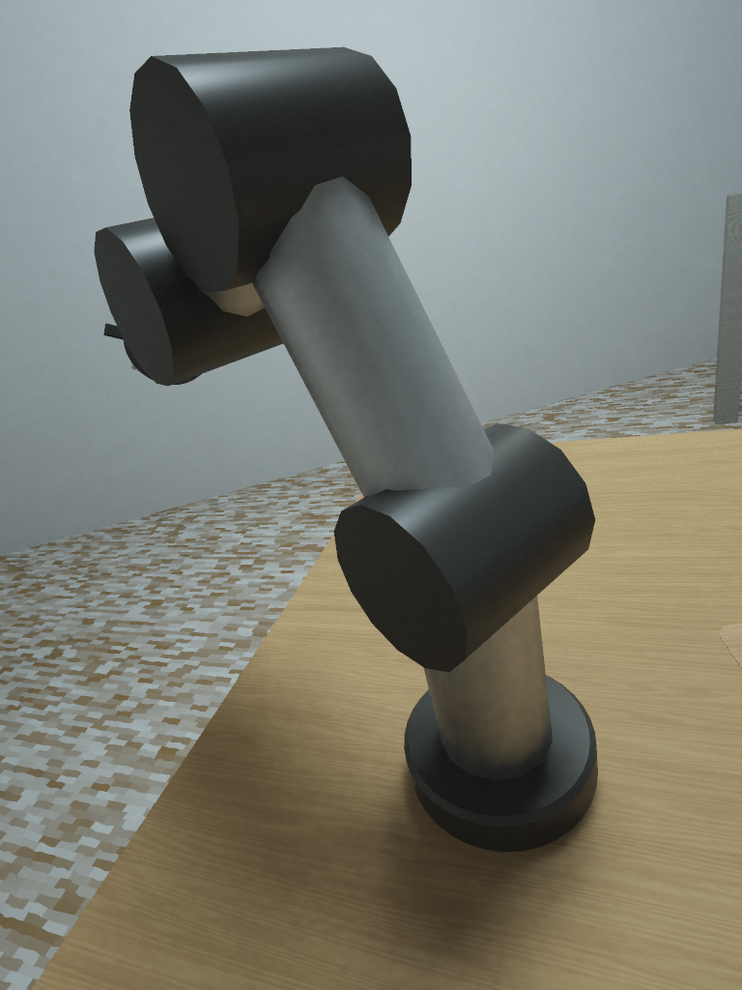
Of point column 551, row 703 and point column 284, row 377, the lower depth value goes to point column 551, row 703.
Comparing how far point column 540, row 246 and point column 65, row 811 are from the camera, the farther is point column 540, row 246.
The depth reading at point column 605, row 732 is 0.4 m.
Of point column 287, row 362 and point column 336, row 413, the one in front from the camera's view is point column 336, row 413.
